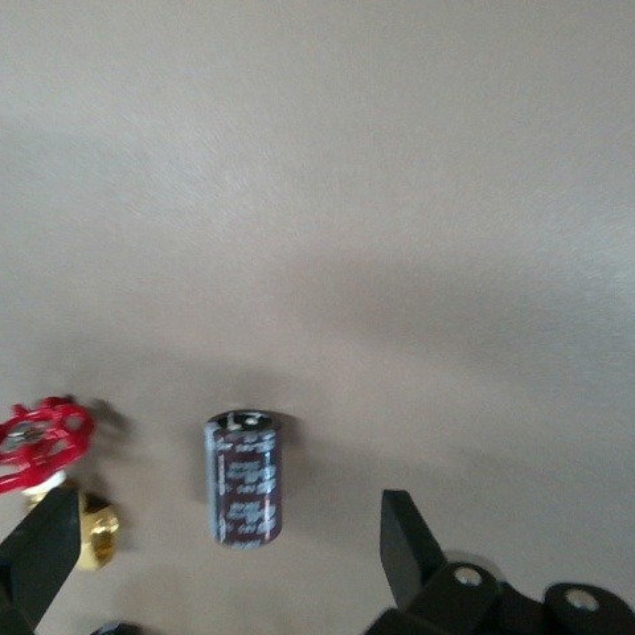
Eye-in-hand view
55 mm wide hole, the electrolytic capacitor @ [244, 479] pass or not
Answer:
Yes.
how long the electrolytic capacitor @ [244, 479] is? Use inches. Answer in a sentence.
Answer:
Along its longest axis, the electrolytic capacitor @ [244, 479] measures 2.1 in.
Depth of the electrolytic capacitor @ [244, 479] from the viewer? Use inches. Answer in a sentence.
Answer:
Looking through the camera, the electrolytic capacitor @ [244, 479] is about 7.6 in away.
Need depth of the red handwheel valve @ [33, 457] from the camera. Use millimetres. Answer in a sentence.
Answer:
Measured from the camera, the red handwheel valve @ [33, 457] is 190 mm away.
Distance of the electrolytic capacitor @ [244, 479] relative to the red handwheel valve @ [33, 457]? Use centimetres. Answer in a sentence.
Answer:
The distance of the red handwheel valve @ [33, 457] from the electrolytic capacitor @ [244, 479] is about 7.9 cm.
